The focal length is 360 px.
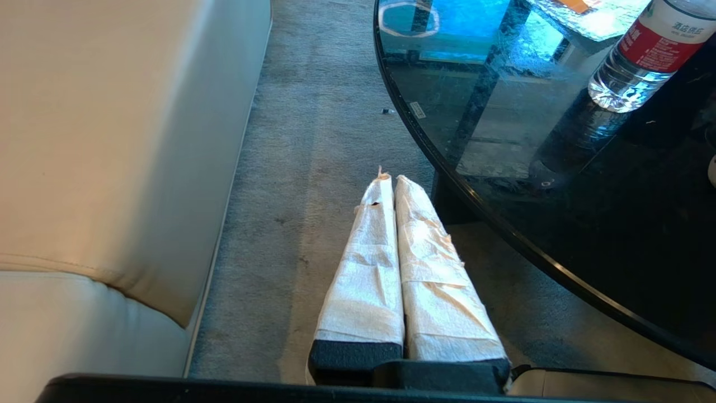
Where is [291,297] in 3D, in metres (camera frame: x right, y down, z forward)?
(-0.134, 0.181, 0.740)

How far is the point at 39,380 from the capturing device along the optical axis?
0.905 feet

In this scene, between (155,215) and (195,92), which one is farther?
(195,92)

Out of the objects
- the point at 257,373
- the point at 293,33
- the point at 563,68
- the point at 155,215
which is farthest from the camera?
the point at 293,33

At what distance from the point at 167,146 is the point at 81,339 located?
0.690 feet

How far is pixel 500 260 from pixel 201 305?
612 mm

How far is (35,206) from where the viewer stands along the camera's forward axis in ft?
1.114

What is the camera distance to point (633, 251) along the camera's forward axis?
33.8 centimetres

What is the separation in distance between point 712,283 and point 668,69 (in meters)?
0.217

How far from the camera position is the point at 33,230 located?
0.330m

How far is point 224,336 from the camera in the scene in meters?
0.695

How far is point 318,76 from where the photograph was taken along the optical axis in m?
1.073

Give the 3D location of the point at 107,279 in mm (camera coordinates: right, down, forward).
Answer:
(-232, 65, 336)

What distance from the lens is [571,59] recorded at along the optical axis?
480 millimetres

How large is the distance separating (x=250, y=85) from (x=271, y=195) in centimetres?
25.0

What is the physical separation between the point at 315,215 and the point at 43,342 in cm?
57.8

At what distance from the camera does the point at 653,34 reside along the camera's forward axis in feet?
1.166

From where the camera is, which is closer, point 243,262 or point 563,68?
point 563,68

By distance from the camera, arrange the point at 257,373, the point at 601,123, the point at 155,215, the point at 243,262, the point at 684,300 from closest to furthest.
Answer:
the point at 684,300
the point at 155,215
the point at 601,123
the point at 257,373
the point at 243,262

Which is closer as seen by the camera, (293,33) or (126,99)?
(126,99)

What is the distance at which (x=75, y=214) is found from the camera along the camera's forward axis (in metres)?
0.340

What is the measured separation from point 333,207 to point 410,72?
0.449 meters

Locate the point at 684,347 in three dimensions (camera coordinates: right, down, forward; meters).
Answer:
(0.271, 0.115, 0.298)
